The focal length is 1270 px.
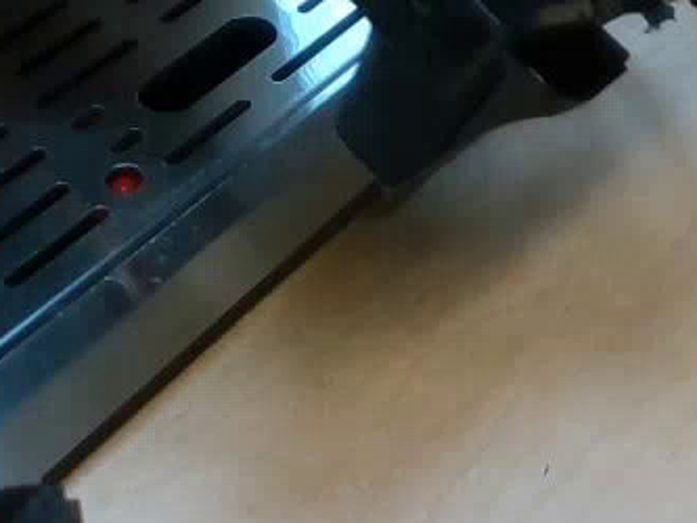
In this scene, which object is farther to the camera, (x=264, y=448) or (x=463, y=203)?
(x=463, y=203)

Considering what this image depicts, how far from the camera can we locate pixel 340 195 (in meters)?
0.417

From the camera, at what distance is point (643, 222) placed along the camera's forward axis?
45.0 cm

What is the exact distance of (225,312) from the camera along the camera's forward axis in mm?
417

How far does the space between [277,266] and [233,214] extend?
0.104ft

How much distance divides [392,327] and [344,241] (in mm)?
41

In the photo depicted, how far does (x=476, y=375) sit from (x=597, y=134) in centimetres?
12.7

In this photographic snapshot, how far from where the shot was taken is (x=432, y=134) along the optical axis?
305 mm

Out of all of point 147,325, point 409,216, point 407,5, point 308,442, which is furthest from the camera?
point 409,216

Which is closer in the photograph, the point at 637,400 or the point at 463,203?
the point at 637,400

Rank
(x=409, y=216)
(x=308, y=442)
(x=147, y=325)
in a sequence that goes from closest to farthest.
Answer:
1. (x=147, y=325)
2. (x=308, y=442)
3. (x=409, y=216)

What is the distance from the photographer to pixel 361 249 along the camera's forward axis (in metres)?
0.439

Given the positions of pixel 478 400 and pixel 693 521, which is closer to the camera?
pixel 693 521

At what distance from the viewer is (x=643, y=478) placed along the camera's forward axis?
14.93 inches

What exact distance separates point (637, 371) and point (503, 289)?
0.054 meters

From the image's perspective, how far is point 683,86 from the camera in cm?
50.0

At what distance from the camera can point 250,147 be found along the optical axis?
1.281 feet

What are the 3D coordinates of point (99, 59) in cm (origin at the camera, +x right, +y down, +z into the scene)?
(-7.9, -6.5, 41.6)

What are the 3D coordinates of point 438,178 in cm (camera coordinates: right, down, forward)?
(3.3, -3.0, 46.4)

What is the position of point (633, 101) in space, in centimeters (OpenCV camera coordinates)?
(11.2, -6.3, 49.4)

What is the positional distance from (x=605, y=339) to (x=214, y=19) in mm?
169

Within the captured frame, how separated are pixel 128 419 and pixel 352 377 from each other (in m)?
0.070

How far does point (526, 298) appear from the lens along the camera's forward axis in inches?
16.77
